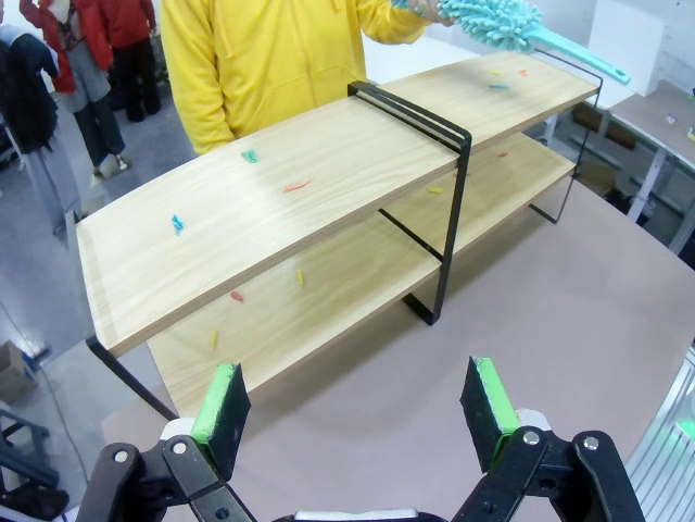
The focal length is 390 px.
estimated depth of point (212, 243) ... 13.4 in
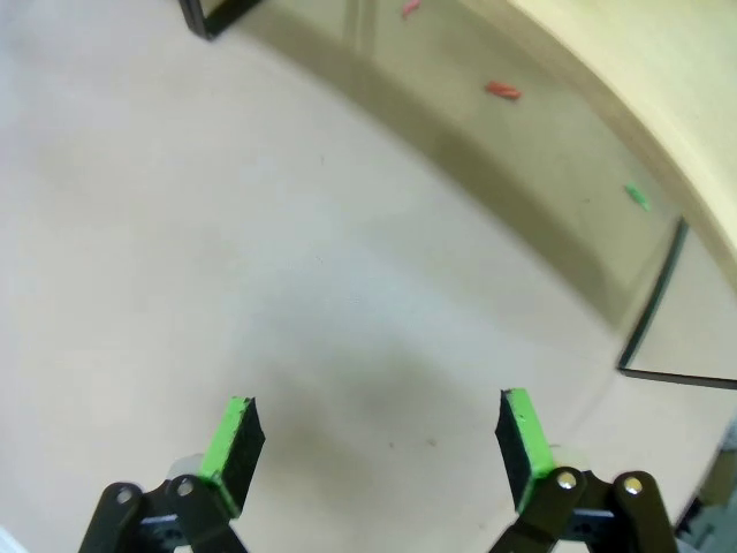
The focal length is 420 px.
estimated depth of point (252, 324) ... 9.5 in
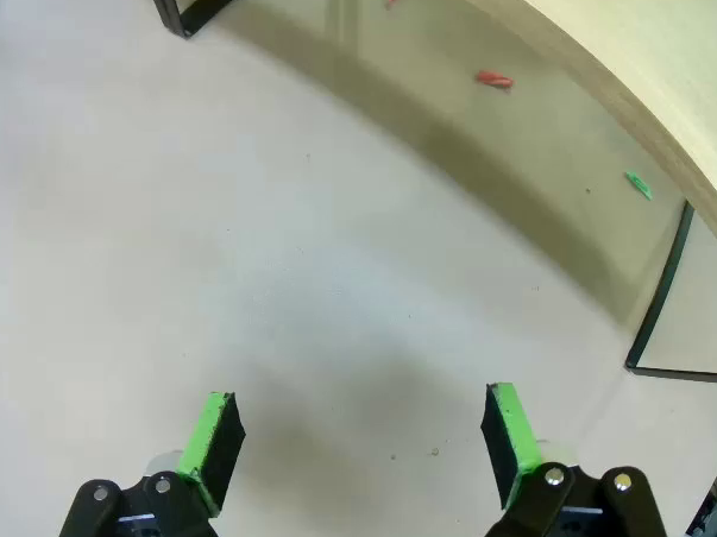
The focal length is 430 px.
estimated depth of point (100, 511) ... 2.8 in
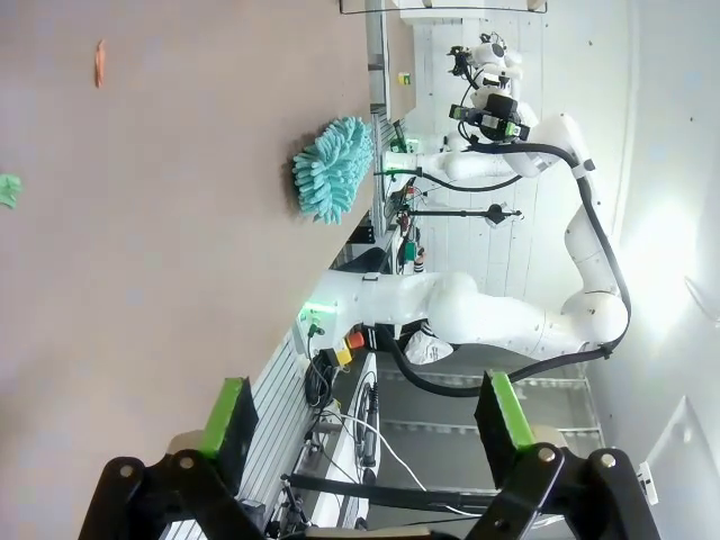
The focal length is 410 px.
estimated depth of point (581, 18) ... 82.7 in
